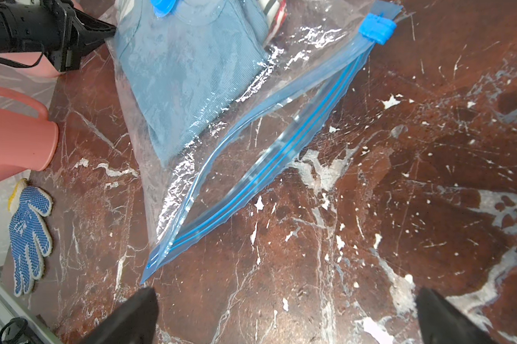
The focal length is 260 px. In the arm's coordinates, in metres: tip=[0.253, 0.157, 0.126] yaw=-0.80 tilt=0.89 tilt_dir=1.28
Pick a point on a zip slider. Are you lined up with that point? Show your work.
Zip slider: at (376, 28)
Spot straight below the gripper: (366, 266)
Error right in the picture ≈ 0.027 m
Error up in the picture ≈ 0.162 m
Picture right, in the arm's axes = (cos(yaw), sin(yaw)) = (cos(-0.80), sin(-0.80)) = (0.697, -0.717)
Picture up, in the arm's axes = (-sin(yaw), cos(yaw)) = (0.717, 0.697)
Move = error right · picture right + error up · picture up = 0.027 · (0.697, -0.717) + 0.162 · (0.717, 0.697) = (0.135, 0.094) m
New position = tip + move = (0.253, 0.157) + (0.135, 0.094) = (0.388, 0.251) m
Distance to move = √(0.135² + 0.094²) = 0.165 m
Lined up (within 0.02 m)? 0.165 ≥ 0.02, so no
